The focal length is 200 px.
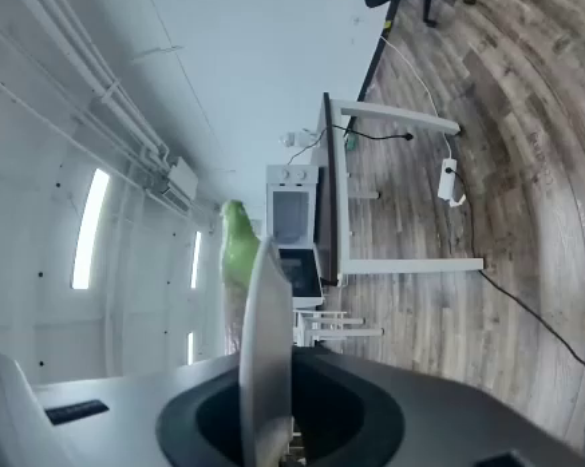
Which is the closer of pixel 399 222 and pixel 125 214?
pixel 399 222

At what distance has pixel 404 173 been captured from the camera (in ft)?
4.79

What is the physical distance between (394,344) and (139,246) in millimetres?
3813

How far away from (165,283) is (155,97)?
10.865ft

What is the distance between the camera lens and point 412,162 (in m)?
1.34

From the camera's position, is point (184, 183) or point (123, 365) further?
point (184, 183)

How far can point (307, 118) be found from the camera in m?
2.57

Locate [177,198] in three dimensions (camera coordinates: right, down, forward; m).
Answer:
(-2.088, -0.653, 3.356)

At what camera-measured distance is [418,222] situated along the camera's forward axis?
129.4 cm

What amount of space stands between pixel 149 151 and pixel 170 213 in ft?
5.29

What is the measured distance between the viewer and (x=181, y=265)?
413.8 cm

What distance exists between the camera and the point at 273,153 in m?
3.35

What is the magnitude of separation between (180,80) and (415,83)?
2.45 metres

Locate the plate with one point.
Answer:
(264, 348)

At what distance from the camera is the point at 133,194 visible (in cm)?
271.9

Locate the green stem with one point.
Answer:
(241, 246)

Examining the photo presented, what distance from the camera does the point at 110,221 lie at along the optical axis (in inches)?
90.32

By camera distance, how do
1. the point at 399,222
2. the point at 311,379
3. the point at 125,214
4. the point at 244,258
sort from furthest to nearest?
the point at 125,214 → the point at 399,222 → the point at 244,258 → the point at 311,379

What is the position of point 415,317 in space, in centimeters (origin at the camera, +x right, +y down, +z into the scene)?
(87.3, 58.4, 123.6)
